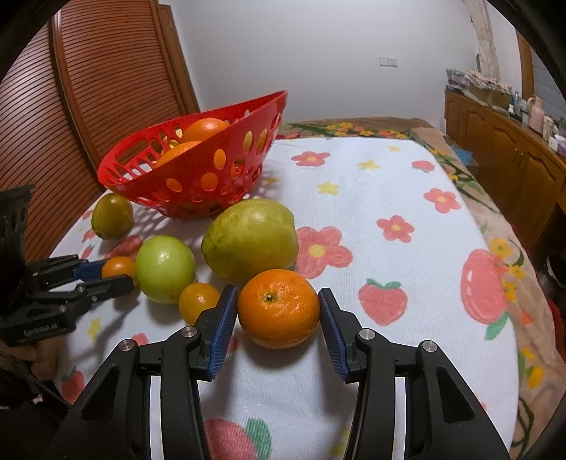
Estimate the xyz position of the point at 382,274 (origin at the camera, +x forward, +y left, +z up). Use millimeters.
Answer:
(142, -76, -29)

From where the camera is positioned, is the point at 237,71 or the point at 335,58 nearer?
the point at 335,58

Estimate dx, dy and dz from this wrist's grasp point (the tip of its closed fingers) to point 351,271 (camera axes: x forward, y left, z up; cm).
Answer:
(2.1, -5.2, 1.0)

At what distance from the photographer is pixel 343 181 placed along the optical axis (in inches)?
9.29

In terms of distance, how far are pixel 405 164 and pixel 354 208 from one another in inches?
5.05

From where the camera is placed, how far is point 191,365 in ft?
0.207

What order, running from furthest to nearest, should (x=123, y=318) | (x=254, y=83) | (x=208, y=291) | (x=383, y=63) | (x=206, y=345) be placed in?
(x=254, y=83) → (x=383, y=63) → (x=123, y=318) → (x=208, y=291) → (x=206, y=345)

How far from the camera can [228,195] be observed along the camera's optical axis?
209 millimetres

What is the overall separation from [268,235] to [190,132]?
0.212 meters

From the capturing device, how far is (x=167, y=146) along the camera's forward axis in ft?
0.971

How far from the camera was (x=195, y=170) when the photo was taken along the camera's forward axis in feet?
0.497

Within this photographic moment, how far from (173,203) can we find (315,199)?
0.458ft

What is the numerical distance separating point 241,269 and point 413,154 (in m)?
0.296

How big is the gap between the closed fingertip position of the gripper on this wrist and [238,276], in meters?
0.029

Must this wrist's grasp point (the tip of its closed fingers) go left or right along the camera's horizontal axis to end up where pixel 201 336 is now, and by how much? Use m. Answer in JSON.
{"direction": "left", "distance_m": 0.031}

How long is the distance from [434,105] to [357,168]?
2150mm

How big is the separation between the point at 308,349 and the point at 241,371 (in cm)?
4.3

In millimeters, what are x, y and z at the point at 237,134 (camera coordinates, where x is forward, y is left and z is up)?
(148, 29, 74)

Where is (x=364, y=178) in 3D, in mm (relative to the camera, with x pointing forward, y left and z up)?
(234, -101, 65)

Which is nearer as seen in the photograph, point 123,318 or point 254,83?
point 123,318

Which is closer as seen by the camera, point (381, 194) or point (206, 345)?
point (206, 345)

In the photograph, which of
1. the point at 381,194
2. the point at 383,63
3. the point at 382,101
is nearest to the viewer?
the point at 381,194

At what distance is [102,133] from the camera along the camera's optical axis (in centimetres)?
63.1

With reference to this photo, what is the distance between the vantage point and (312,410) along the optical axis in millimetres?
88

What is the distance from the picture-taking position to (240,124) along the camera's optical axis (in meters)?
0.141

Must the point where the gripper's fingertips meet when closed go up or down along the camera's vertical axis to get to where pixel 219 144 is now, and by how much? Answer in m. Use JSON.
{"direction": "up", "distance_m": 0.101}

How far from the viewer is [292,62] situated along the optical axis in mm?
1514
